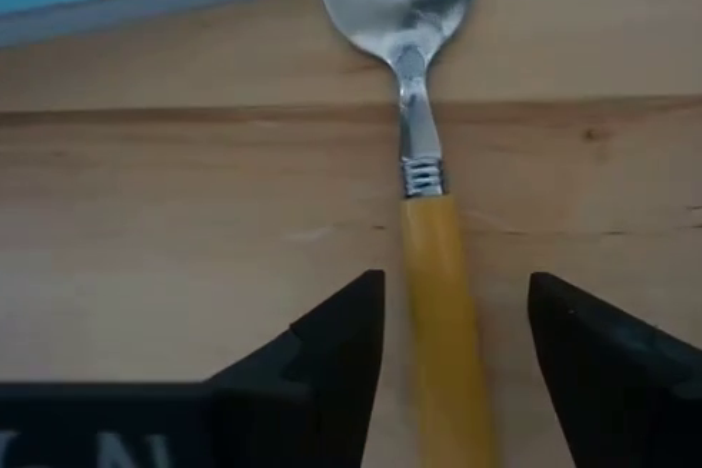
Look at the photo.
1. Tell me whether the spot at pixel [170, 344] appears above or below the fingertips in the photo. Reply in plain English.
In the photo, the spot at pixel [170, 344] is below the fingertips.
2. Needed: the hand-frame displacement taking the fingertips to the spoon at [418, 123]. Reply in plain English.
To get to the spoon at [418, 123]: 1.1 centimeters to the left, 3.9 centimeters up and 1.1 centimeters forward.
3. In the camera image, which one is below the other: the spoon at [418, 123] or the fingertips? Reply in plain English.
In the camera image, the fingertips are below the spoon at [418, 123].
